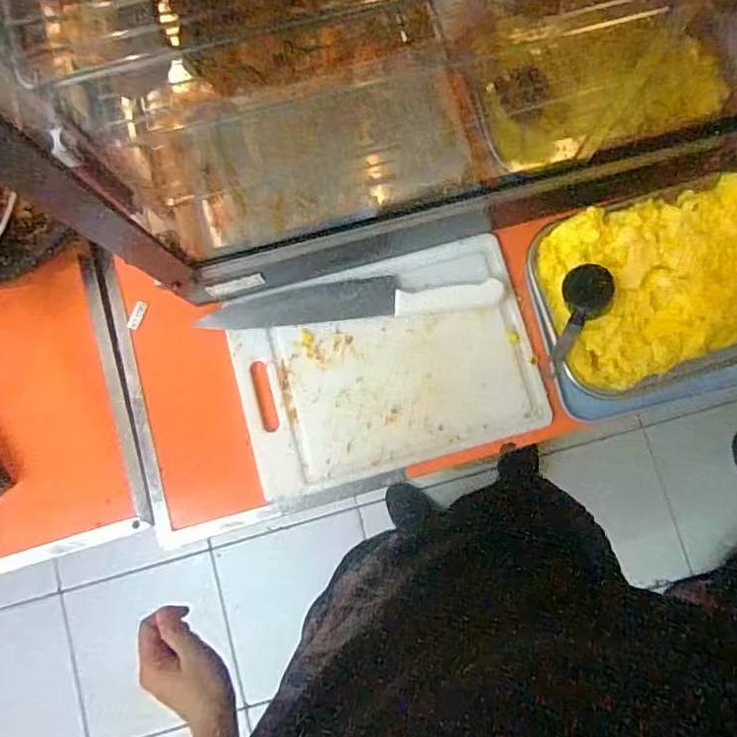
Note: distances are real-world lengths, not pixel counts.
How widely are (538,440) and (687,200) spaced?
32.5 cm

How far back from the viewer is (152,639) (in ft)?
1.914

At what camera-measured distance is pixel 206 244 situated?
0.589 metres

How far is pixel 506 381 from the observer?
0.660 m

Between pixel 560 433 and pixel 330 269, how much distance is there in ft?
1.107

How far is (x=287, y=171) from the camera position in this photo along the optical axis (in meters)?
0.596

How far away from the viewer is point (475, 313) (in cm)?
66.6

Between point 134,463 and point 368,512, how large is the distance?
28.1cm

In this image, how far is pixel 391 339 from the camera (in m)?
0.668

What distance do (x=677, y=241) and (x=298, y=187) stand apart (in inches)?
16.92

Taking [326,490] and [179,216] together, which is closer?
[179,216]

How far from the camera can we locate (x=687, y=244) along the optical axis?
60.4cm

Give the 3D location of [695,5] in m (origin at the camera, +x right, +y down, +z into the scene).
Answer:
(0.332, -0.370, 0.534)

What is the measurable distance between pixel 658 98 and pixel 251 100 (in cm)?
43.2

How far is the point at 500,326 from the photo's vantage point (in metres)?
0.665

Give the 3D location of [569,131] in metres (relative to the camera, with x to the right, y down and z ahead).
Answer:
(0.228, -0.268, 0.607)

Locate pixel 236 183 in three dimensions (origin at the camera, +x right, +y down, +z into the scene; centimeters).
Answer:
(-13.7, -19.3, 58.0)

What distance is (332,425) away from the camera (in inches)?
25.95

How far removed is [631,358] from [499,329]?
0.499 ft

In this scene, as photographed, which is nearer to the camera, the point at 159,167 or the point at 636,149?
the point at 159,167

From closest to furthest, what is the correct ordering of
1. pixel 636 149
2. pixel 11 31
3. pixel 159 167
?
pixel 11 31 < pixel 159 167 < pixel 636 149

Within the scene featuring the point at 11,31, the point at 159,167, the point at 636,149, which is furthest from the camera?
the point at 636,149

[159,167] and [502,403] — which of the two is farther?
[502,403]
